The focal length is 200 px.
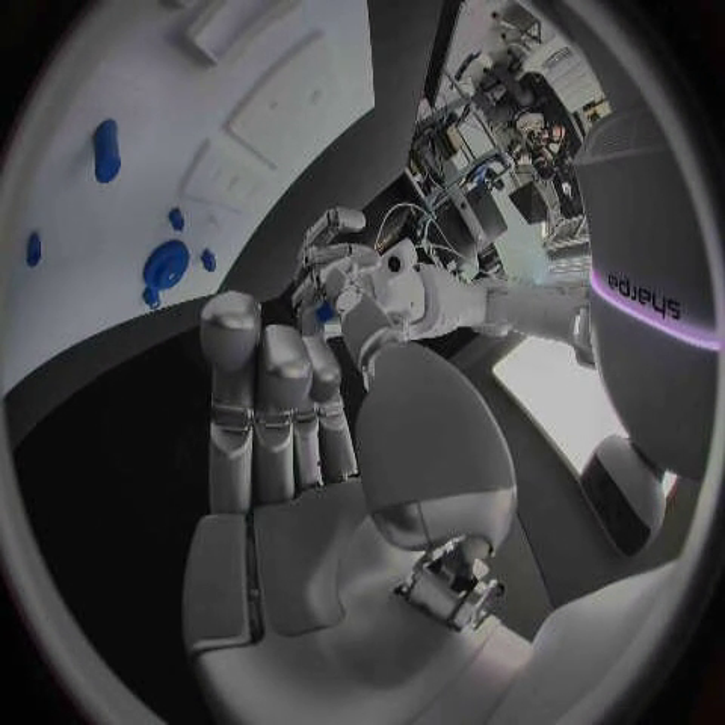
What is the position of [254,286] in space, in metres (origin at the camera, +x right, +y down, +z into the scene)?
(-0.272, -0.162, 0.489)

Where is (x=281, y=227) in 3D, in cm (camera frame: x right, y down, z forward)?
(-14.9, -21.4, 35.5)

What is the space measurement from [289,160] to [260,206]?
0.07 meters

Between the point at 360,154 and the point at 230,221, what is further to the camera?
the point at 360,154

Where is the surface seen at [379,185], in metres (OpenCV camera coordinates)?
(0.071, -0.434, 0.532)

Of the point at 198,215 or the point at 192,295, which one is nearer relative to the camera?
the point at 198,215

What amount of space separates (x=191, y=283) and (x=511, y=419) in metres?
2.51

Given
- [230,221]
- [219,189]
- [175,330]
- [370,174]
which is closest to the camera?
[219,189]

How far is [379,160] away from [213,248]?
0.39 meters

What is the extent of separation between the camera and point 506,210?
7.509ft

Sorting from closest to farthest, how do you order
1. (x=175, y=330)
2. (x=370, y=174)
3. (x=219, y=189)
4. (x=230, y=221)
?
(x=219, y=189), (x=230, y=221), (x=175, y=330), (x=370, y=174)

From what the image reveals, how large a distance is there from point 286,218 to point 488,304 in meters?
0.41

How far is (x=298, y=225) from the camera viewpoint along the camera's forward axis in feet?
1.32

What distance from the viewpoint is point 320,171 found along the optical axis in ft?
0.93

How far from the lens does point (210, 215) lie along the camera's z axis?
0.18 m

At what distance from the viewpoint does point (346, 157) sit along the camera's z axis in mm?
295

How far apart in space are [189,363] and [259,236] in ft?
1.96

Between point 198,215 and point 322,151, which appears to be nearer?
point 198,215

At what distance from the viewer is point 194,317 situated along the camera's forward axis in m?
0.33

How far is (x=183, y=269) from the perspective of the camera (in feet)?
0.60

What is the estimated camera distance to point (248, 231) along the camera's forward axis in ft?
0.90

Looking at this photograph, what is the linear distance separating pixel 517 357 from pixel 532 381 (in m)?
0.41

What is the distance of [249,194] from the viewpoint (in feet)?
0.67
